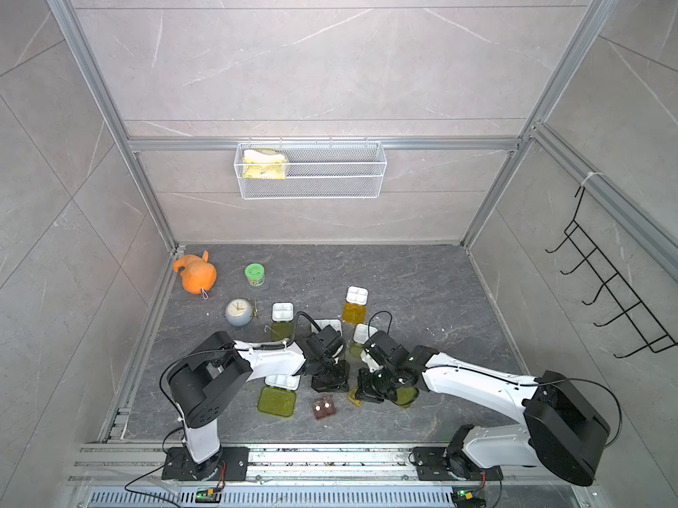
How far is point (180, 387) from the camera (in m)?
0.485
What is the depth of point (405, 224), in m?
1.206
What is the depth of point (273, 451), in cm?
77.8
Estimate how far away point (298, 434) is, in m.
0.800
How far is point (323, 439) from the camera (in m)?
0.791
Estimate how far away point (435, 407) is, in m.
0.839
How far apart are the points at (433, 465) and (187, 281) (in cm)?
87.4
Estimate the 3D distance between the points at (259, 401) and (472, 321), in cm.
72.2
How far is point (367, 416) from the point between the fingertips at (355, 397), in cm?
6.1
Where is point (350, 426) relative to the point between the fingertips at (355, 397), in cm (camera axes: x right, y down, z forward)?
-1.7, 7.0, -1.5
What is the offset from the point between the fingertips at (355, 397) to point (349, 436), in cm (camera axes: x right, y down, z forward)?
-2.0, 8.9, -3.0
